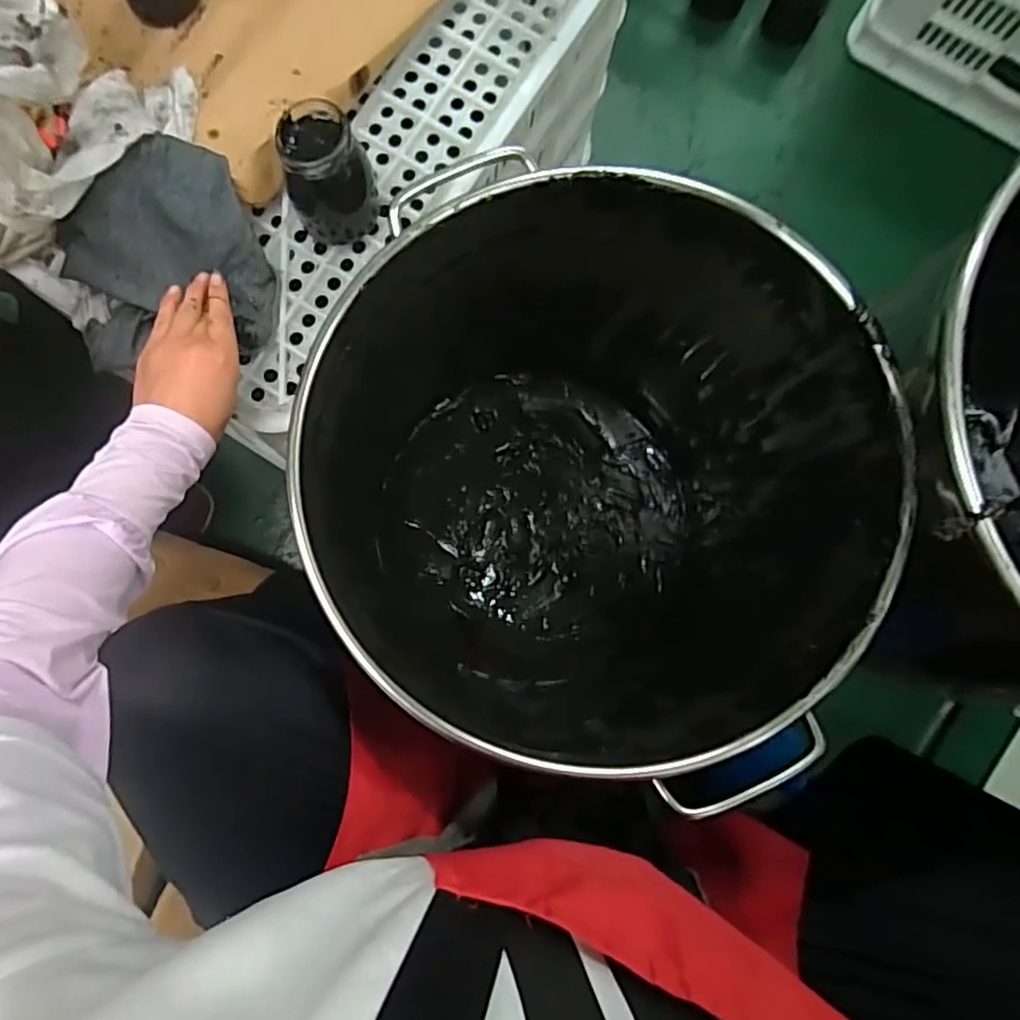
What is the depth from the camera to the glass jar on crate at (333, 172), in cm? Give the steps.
Opposite edges: (309, 99), (344, 244)
True size parallel to the image plane: about 11.4 cm
Apparent size = sqrt((344 - 309)^2 + (244 - 99)^2) = 149 px
Focal length: about 650 px
Distance from the camera = focal length * true size / apparent size = 650 * 11.4 / 149 = 49.7 cm
